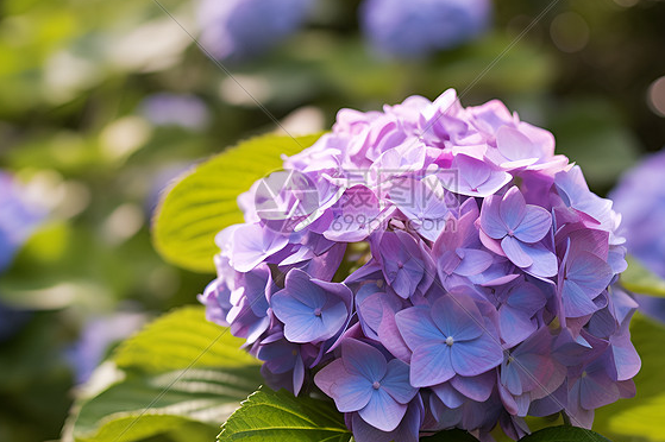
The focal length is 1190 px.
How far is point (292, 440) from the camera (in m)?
0.44
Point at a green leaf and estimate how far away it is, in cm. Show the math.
Location: (156, 404)
Endpoints: (66, 423), (261, 380)
Span in the image = √((261 − 66)² + (423 − 380)²) = 200 px
Physical span ≈ 8.5 cm
Depth = focal length × physical span ÷ span in the image = 1190 × 8.5 ÷ 200 = 50.6 cm
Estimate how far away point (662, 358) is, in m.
0.54
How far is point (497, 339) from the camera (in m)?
0.43
